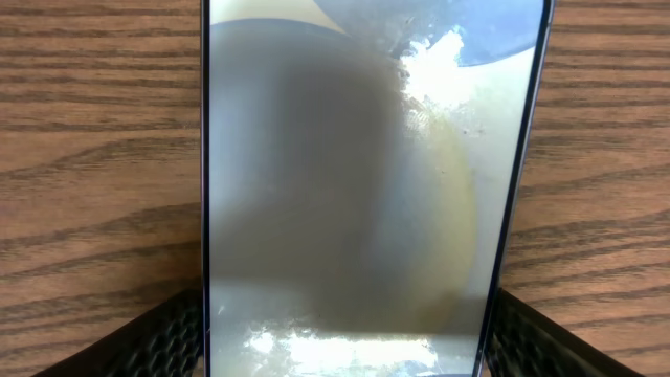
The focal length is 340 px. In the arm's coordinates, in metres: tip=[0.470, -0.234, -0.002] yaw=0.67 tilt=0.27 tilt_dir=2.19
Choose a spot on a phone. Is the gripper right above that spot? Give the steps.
Phone: pixel (369, 94)
Where the gripper would land: (332, 309)
Offset right in the image ≈ 0.008 m
Offset up in the image ≈ 0.057 m
Image right, in the arm's axes = (cos(yaw), sin(yaw)) = (cos(0.67), sin(0.67)) = (0.784, 0.621)
Image up, in the arm's axes = (-sin(yaw), cos(yaw)) = (-0.621, 0.784)
Move = offset right × image right + offset up × image up = 0.008 × (0.784, 0.621) + 0.057 × (-0.621, 0.784) = (-0.029, 0.050) m
Target = tip + move = (0.470, -0.234) + (-0.029, 0.050) = (0.441, -0.184) m
Distance to move = √((-0.029)² + 0.050²) = 0.058 m
Lined up (within 0.02 m)? 0.058 ≥ 0.02, so no
